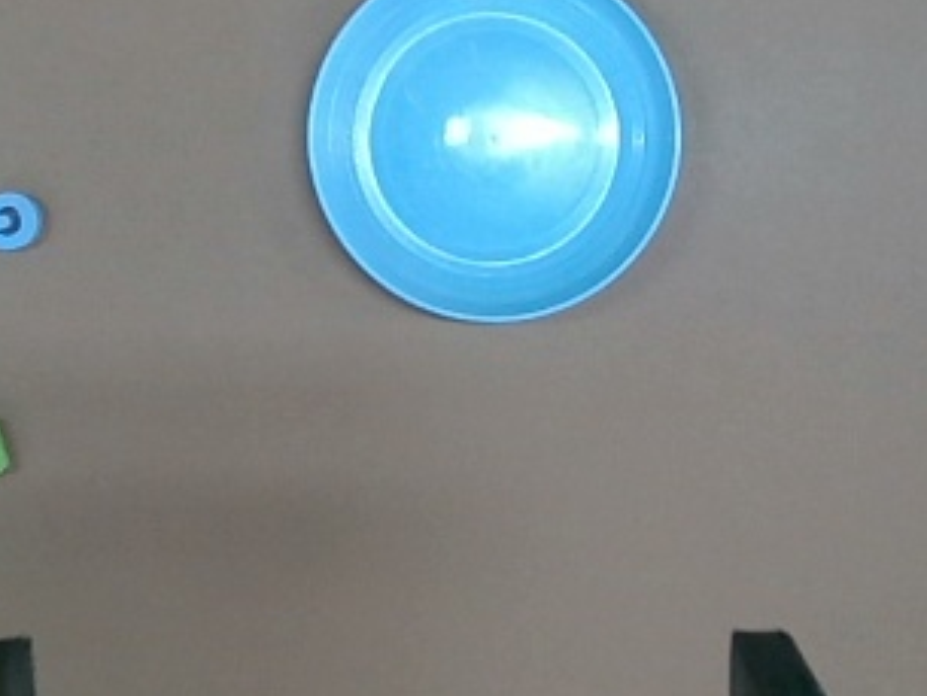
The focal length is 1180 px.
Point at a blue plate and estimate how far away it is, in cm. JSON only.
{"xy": [496, 123], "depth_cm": 64.5}
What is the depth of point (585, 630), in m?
0.652
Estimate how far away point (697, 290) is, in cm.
65.2
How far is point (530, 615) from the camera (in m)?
0.652
